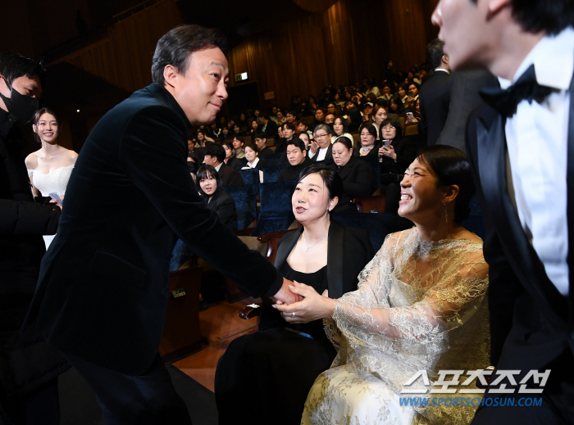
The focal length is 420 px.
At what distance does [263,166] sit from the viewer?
20.1ft

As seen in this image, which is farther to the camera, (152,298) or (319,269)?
(319,269)

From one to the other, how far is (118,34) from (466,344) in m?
11.9

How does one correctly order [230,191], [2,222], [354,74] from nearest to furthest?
1. [2,222]
2. [230,191]
3. [354,74]

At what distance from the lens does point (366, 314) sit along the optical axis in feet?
4.48

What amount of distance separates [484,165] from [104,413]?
1185 millimetres

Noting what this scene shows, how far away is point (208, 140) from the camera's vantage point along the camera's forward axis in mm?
10523

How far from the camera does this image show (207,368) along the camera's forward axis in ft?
8.57

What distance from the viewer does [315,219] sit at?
6.73ft

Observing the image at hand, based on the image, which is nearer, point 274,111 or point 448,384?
point 448,384

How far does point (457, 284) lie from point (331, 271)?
656 mm

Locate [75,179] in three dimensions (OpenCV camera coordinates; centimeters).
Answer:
(-57, -9, 114)

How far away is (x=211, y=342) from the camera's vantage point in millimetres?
2973

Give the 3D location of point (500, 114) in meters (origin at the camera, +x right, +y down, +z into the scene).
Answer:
(0.34, -0.16, 0.67)

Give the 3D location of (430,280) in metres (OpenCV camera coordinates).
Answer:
(0.48, 0.23, 1.43)

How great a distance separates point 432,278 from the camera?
142 cm

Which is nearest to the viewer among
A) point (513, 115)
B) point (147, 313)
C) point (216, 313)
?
point (513, 115)

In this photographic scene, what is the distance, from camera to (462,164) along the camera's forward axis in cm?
147

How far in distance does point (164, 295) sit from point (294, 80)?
558 inches

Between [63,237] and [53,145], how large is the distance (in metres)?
2.29

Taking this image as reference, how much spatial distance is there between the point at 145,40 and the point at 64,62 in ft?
7.25

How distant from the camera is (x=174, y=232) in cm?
121

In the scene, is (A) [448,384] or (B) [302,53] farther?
(B) [302,53]
